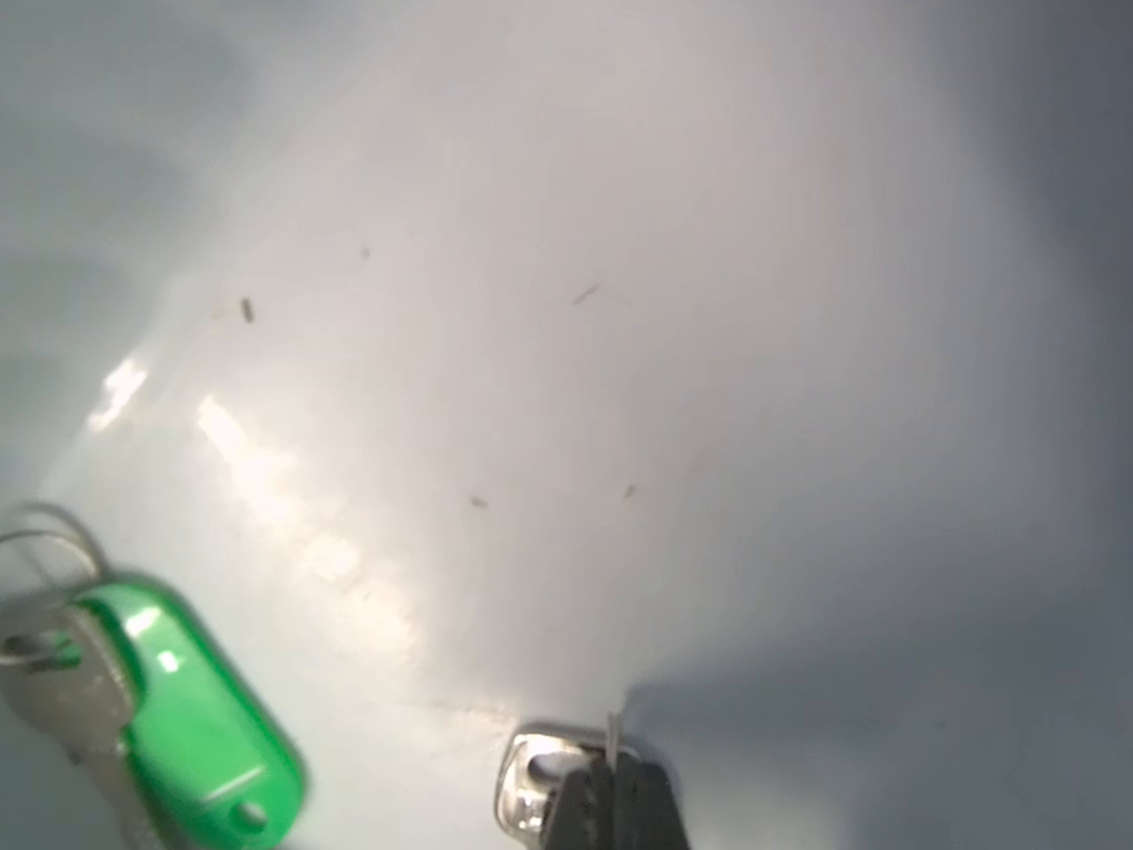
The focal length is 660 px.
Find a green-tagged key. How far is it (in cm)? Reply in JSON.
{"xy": [217, 763], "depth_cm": 11.0}
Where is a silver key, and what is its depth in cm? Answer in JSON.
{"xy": [73, 702], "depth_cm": 10.5}
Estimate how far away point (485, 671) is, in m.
0.103
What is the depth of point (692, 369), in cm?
9.4
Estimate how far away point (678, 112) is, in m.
0.085
